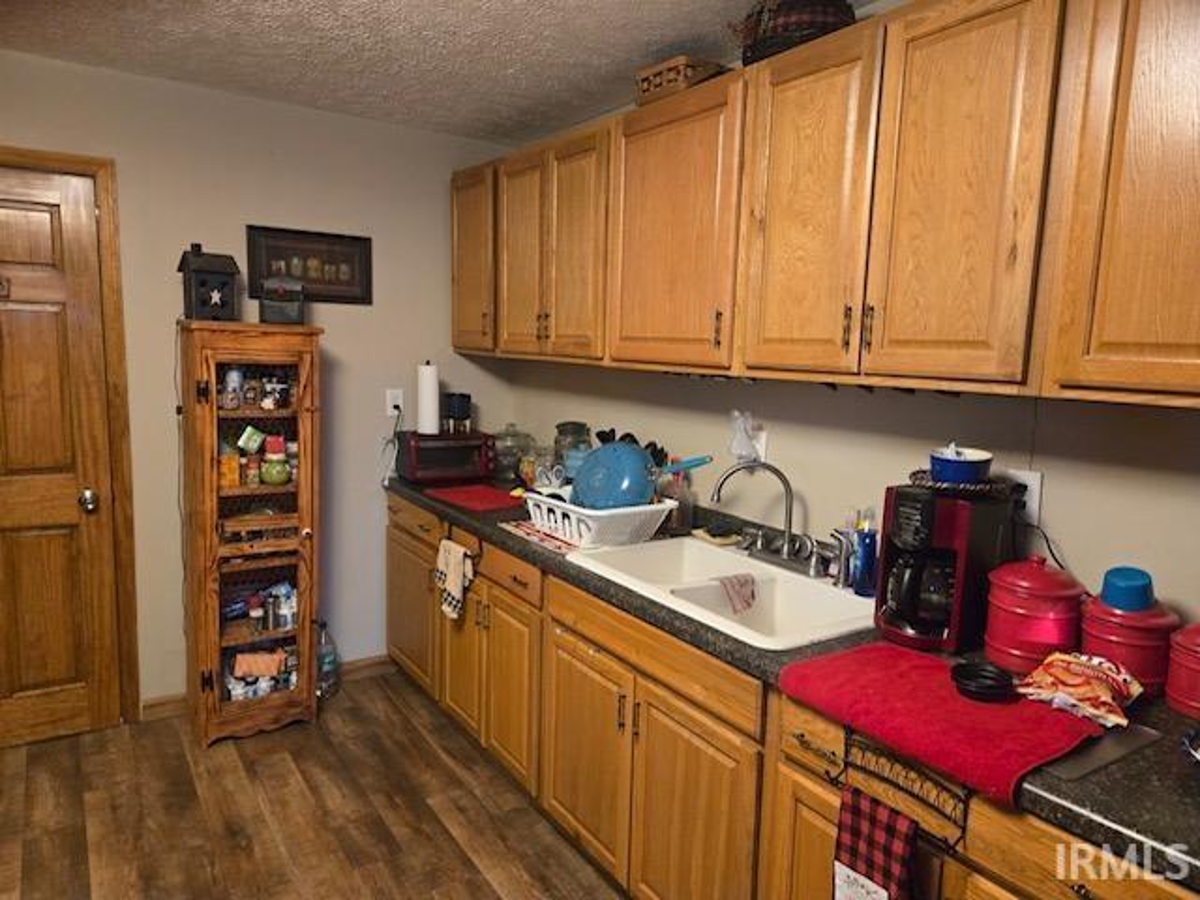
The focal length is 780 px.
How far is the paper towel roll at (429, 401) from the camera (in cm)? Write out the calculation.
Opposite edges: (428, 360), (428, 434)
Actual size ≈ 32.2 cm
Size in the image = 434 − 360 = 74 px
Distance = focal length × actual size / size in the image = 780 × 32.2 / 74 = 339.4 cm
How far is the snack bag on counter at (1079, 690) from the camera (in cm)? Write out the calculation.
Opposite edges: (1016, 680), (1128, 722)
Actual size ≈ 21.1 cm
Size in the image = √((1128 − 1016)² + (722 − 680)²) = 120 px
Distance = focal length × actual size / size in the image = 780 × 21.1 / 120 = 137.2 cm
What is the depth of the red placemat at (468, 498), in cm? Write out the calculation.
Opposite edges: (430, 497), (520, 497)
Actual size ≈ 35.3 cm
Size in the image = 520 − 430 = 90 px
Distance = focal length × actual size / size in the image = 780 × 35.3 / 90 = 305.9 cm
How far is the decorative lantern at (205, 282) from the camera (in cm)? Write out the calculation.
Opposite edges: (199, 243), (199, 320)
Actual size ≈ 27.8 cm
Size in the image = 320 − 243 = 77 px
Distance = focal length × actual size / size in the image = 780 × 27.8 / 77 = 281.6 cm
